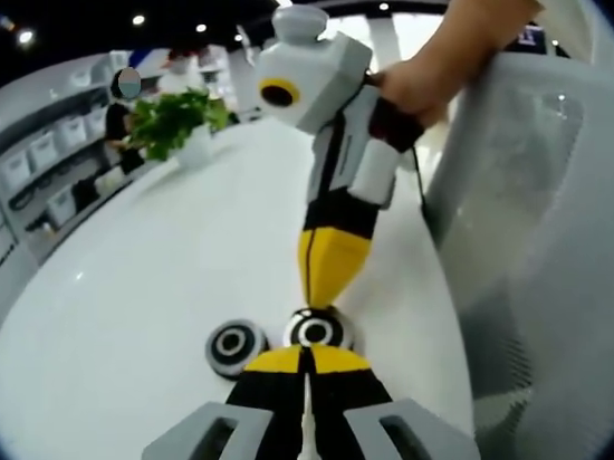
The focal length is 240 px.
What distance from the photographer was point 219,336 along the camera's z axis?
0.137 metres

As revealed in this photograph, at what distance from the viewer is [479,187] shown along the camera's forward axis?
176 mm

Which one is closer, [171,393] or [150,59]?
[171,393]

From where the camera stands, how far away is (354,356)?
90 mm

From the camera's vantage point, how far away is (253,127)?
49.19 inches

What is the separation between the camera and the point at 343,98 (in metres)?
0.134

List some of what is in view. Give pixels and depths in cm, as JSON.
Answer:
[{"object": "free wheel", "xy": [236, 345], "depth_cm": 13.1}]

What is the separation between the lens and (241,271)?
22.1 cm

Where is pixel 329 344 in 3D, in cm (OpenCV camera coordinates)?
(1.3, 6.3, 12.0)

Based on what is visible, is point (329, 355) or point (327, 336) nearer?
point (329, 355)

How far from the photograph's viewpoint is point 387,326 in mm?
141

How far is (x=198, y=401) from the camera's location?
4.51 inches

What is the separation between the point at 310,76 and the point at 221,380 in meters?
0.200

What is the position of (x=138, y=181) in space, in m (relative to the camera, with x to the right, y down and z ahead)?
(-0.854, -0.255, 0.976)

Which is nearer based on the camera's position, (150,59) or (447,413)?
(447,413)

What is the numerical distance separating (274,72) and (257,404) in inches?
6.57

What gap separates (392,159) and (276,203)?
0.227 metres

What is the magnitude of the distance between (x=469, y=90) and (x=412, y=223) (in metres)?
0.157
